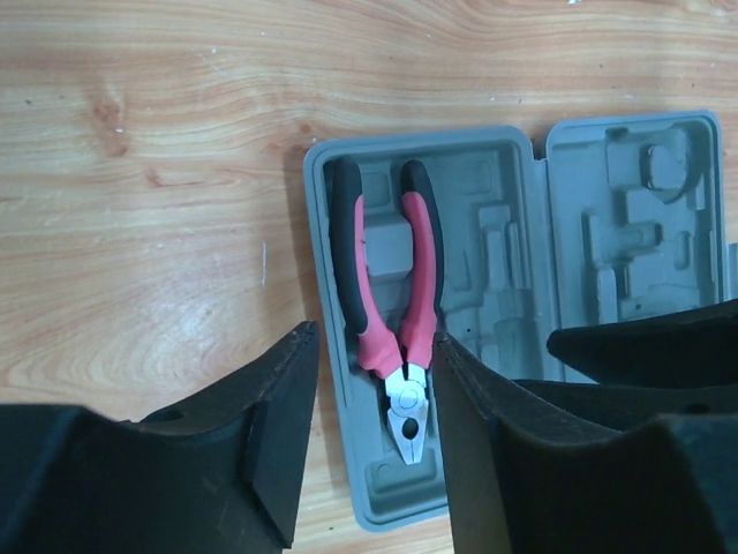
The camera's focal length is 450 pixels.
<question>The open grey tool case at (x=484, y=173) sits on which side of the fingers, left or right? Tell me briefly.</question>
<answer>Pretty sure it's right.</answer>
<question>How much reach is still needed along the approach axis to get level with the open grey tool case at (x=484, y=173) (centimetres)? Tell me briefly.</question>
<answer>12.6 cm or so.</answer>
